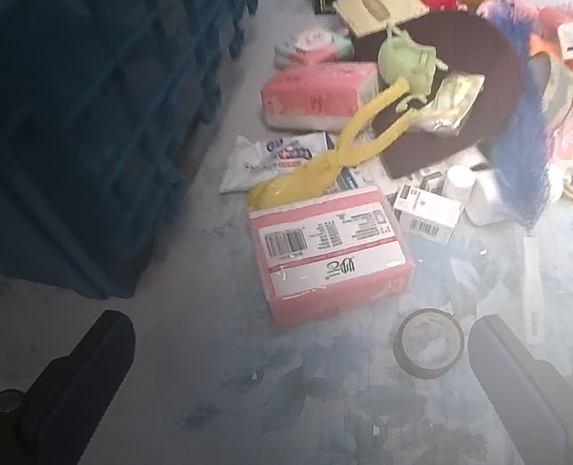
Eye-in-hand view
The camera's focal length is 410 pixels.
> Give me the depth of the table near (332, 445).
27.3 cm
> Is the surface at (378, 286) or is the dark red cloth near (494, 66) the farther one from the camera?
The dark red cloth near (494, 66)
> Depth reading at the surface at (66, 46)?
15.5 cm
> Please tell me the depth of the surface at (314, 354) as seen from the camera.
31.6 cm
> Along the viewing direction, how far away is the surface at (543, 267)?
33.5 cm
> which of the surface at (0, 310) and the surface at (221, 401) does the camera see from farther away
The surface at (0, 310)
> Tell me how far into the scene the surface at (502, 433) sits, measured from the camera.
25.8 cm
